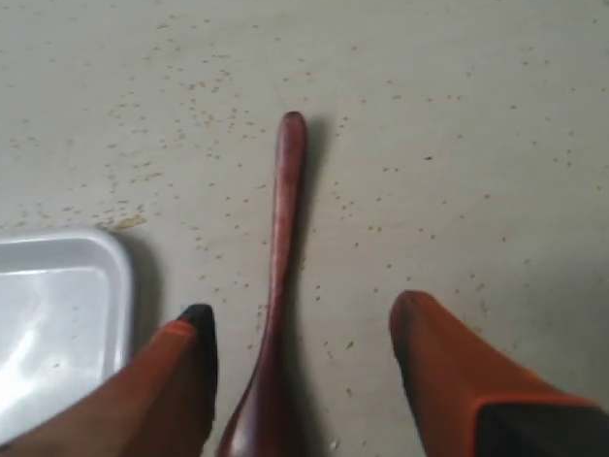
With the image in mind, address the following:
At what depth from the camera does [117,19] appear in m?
0.26

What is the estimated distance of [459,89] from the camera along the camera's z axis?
21.2cm

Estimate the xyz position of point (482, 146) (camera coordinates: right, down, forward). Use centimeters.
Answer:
(7.6, -3.5, 20.5)

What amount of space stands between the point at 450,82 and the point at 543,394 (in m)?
0.17

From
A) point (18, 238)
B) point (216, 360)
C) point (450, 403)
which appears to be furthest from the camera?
point (18, 238)

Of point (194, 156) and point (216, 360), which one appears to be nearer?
point (216, 360)

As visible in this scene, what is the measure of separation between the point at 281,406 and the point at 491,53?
0.579 ft

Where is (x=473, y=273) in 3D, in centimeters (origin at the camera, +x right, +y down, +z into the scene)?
(6.9, 1.8, 19.7)

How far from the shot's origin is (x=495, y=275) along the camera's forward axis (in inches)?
7.67

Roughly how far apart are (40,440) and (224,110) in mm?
190

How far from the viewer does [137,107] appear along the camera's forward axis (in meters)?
0.25

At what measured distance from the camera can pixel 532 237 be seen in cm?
19.4

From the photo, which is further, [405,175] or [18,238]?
[18,238]

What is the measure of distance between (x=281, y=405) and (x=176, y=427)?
11.5cm

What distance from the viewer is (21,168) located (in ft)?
0.84

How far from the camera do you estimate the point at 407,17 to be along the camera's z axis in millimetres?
223

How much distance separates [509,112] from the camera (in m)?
0.20

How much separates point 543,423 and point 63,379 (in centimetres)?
21.9

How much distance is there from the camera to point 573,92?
0.658ft

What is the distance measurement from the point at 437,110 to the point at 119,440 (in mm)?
187

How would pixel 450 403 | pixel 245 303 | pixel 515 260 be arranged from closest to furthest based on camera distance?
pixel 450 403 < pixel 515 260 < pixel 245 303

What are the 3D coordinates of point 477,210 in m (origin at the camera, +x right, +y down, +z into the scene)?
(0.072, -0.008, 0.201)

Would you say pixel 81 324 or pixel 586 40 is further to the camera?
pixel 81 324
